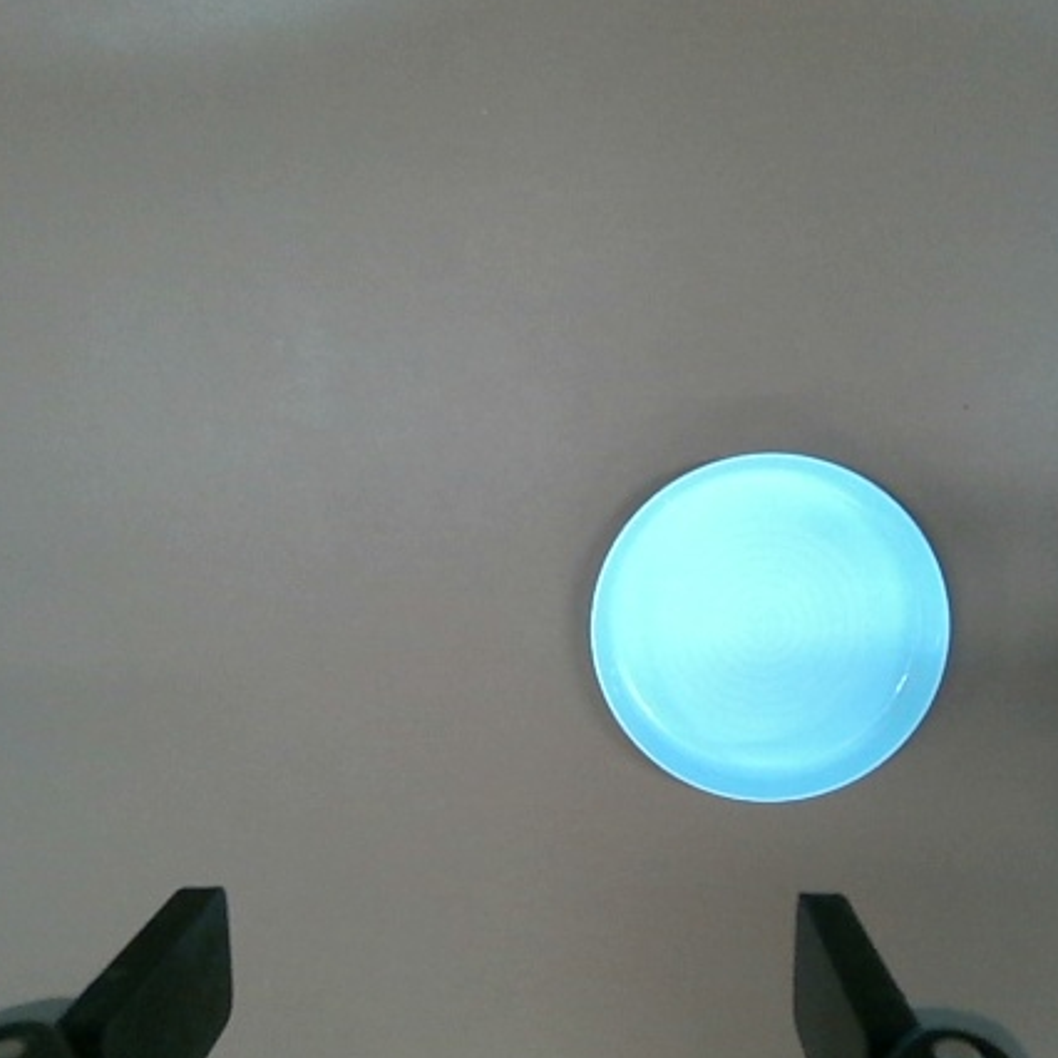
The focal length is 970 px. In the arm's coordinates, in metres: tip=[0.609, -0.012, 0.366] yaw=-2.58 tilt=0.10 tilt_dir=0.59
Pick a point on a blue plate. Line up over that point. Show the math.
Blue plate: pixel (771, 609)
Where the gripper would land: (616, 635)
Error right in the picture ≈ 0.082 m
Error up in the picture ≈ 0.014 m
Picture right, in the arm's axes = (cos(yaw), sin(yaw)) = (cos(-2.58), sin(-2.58)) = (-0.846, -0.533)
Picture up, in the arm's axes = (-sin(yaw), cos(yaw)) = (0.533, -0.846)
Move = error right · picture right + error up · picture up = 0.082 · (-0.846, -0.533) + 0.014 · (0.533, -0.846) = (-0.062, -0.056) m
New position = tip + move = (0.609, -0.012) + (-0.062, -0.056) = (0.547, -0.068) m
Length of the move = √((-0.062)² + (-0.056)²) = 0.084 m
Lined up already (within 0.02 m)? 0.084 ≥ 0.02, so no
